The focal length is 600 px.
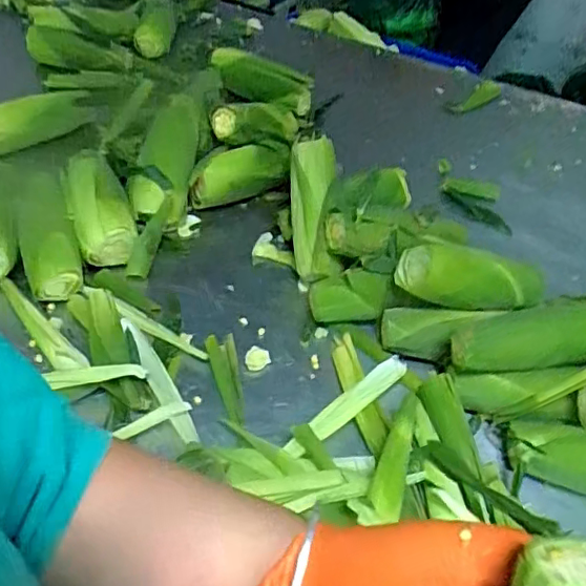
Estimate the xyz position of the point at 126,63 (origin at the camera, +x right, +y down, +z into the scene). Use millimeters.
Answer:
(-333, -458, 1208)

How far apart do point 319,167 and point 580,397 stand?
0.445 metres

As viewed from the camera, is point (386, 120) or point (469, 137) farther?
point (386, 120)

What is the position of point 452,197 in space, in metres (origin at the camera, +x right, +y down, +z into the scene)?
(0.258, -0.154, 0.981)

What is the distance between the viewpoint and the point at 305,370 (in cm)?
74.9

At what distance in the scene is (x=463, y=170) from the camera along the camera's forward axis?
40.88 inches

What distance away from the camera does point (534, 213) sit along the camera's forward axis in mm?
1038

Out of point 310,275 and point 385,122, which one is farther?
point 385,122

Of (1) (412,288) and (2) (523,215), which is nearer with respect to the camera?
(1) (412,288)

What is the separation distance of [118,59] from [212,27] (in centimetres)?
25.8

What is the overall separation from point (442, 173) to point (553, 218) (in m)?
0.216

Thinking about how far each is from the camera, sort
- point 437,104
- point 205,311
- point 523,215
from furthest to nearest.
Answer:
point 437,104, point 523,215, point 205,311

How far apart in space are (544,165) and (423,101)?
0.293 meters

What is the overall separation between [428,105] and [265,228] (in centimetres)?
55.9

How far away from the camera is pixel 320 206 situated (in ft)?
2.576

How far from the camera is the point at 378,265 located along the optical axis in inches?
29.65

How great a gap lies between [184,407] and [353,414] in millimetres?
200

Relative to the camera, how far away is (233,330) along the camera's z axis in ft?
2.619

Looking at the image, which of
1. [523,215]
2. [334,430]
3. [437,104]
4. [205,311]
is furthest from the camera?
[437,104]

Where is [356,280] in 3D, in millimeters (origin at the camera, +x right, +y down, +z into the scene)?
(79, -15, 752)

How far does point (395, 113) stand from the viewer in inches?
49.34

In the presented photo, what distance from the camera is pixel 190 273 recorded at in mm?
841

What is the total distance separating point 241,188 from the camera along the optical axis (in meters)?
0.885
